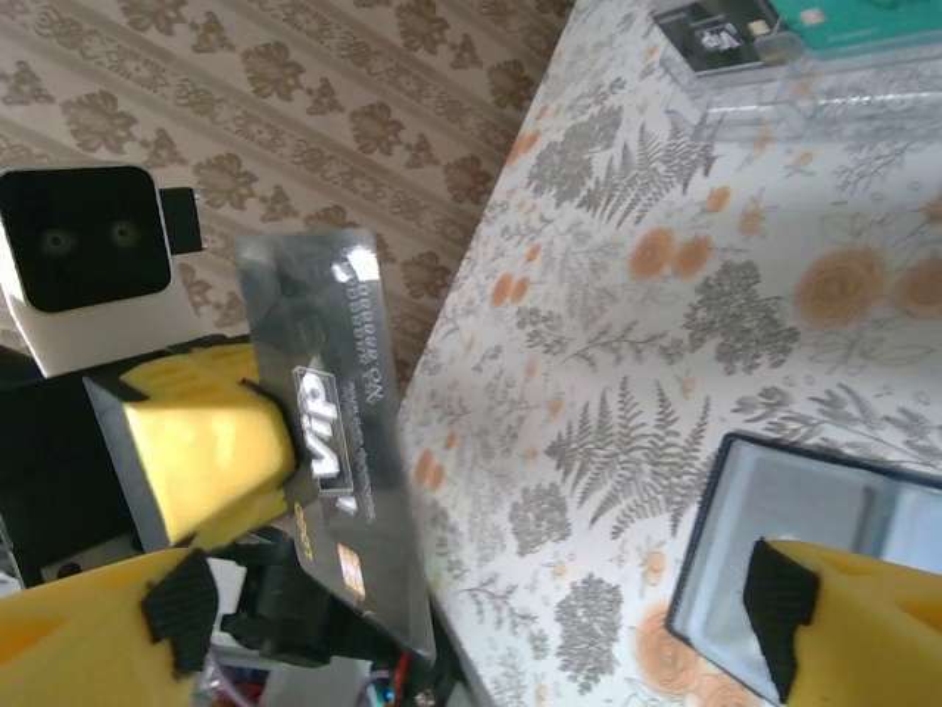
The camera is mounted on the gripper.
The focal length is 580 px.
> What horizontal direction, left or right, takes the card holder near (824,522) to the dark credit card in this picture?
left
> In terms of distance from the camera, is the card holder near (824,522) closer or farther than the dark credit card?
farther
